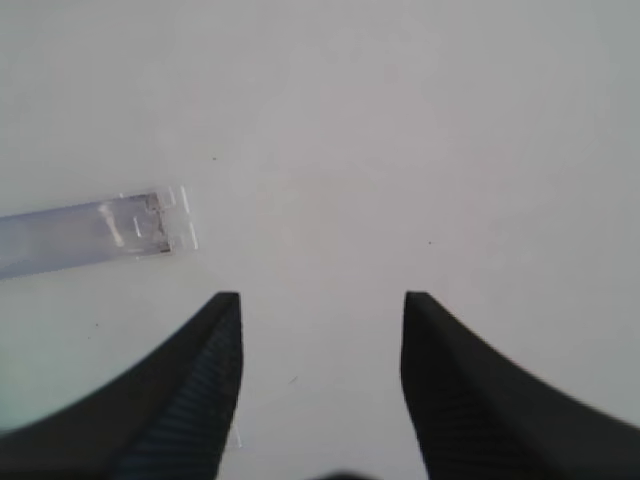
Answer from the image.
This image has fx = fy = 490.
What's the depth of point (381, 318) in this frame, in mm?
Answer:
That's 292 mm.
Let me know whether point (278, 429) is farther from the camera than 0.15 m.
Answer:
Yes.
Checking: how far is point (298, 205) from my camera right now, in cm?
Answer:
It's 27.6 cm away.
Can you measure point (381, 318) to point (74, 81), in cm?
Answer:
Best guess: 21.3 cm.
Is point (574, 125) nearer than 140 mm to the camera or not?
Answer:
No.
